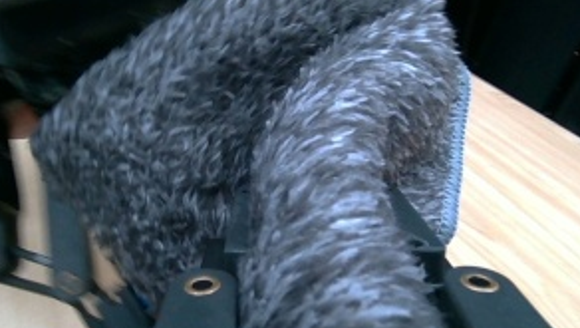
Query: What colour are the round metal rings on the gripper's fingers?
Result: Brassy gold
Query: What's the z-distance of the spot at 193,285 from the camera? Round it. Say it as you would aloud.
Result: seven centimetres
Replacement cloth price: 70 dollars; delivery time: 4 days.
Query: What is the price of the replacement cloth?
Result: The replacement cloth costs 70 dollars.
Query: Pick the nearer of the spot at 106,203 and the grey fuzzy cloth at 294,205.
Result: the grey fuzzy cloth at 294,205
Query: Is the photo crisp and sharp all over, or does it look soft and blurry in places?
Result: It looks soft and blurry in places, especially towards the left side.
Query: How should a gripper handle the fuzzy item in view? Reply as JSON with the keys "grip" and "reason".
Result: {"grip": "pinch a fold firmly and lift slowly", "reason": "it is soft and flexible, so it bends and may slip"}
